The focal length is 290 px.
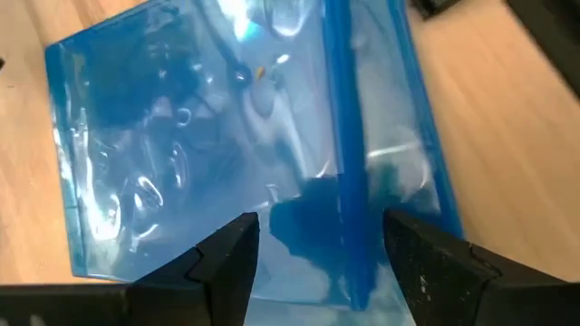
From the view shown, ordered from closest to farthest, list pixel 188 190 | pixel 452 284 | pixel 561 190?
pixel 452 284 < pixel 561 190 < pixel 188 190

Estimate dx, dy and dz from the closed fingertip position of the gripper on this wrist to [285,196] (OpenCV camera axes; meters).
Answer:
(-0.013, -0.005, 0.022)

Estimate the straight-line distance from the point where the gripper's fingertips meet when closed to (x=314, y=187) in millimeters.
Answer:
19

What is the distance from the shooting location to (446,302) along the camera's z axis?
0.071 meters

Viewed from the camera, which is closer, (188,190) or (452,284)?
(452,284)

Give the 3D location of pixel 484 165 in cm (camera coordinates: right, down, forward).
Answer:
(6.5, 0.0, 9.8)

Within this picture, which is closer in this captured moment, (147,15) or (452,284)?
(452,284)

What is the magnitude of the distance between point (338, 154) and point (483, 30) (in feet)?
0.211

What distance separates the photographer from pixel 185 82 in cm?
15.1

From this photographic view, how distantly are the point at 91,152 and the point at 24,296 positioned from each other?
0.175m

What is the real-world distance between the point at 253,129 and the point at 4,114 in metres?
0.228

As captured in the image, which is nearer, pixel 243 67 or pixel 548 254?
pixel 548 254

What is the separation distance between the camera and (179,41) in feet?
0.493

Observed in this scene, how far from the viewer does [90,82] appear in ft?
0.582

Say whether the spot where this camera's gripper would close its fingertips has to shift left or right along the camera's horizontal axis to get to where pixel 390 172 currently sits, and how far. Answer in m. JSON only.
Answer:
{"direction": "right", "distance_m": 0.028}

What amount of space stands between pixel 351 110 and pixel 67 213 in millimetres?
196

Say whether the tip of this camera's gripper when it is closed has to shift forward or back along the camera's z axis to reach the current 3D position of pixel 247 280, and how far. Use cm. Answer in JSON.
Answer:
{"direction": "back", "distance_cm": 2.1}

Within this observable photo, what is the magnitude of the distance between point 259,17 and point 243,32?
0.034ft

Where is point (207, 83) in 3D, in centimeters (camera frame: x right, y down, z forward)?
(-4.3, -4.1, 14.6)

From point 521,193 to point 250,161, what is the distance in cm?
10.5

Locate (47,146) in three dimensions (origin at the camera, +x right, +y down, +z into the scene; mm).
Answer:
(-174, -14, 207)

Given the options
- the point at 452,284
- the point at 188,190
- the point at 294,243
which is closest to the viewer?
the point at 452,284

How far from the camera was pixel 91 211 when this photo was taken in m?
0.184

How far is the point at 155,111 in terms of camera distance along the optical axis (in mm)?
160

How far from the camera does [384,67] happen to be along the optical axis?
0.374 ft

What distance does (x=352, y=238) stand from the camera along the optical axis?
4.74 inches

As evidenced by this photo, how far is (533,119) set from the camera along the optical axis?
0.301ft
